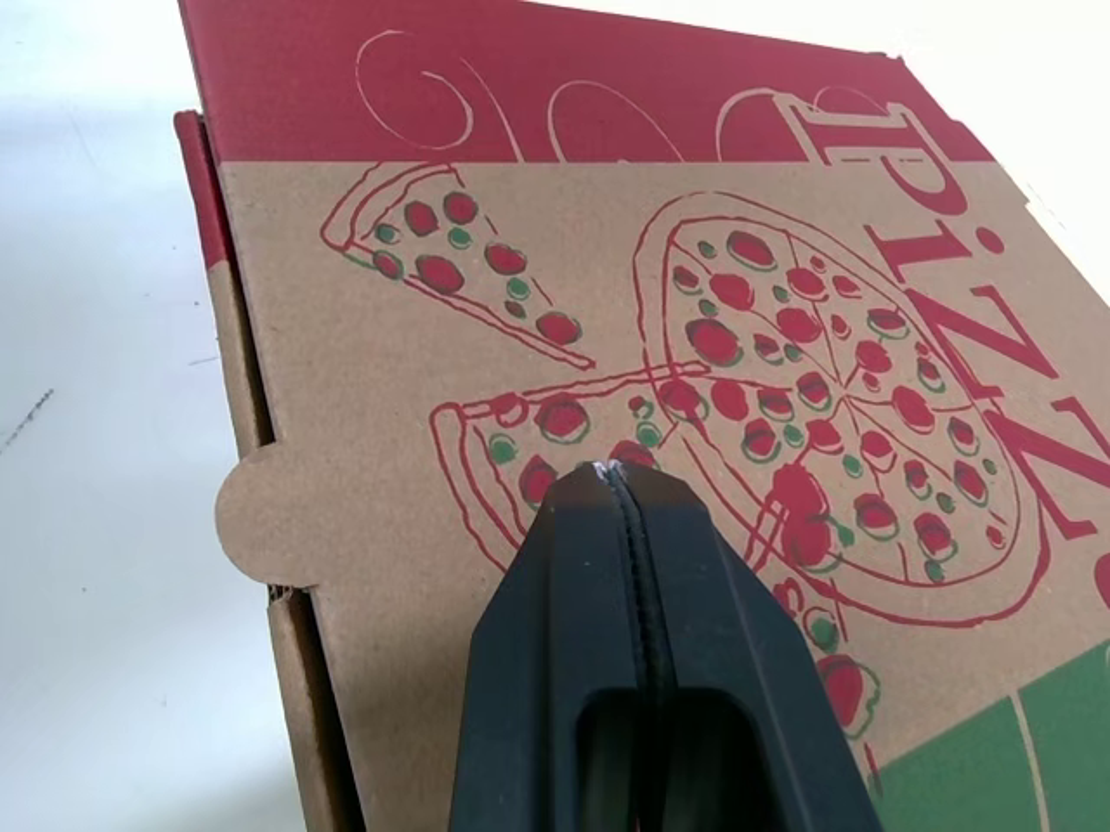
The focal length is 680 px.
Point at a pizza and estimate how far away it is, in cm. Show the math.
Pixel: (835, 434)
Edges: (671, 203), (957, 625)
Apparent size = √((957 − 671)² + (625 − 203)²) = 510 px
True size ≈ 9.8 cm
Depth = focal length × true size ÷ apparent size = 680 × 9.8 ÷ 510 = 13.1 cm
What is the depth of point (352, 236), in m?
0.112
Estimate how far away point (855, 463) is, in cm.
12.8
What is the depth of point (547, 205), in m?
0.131
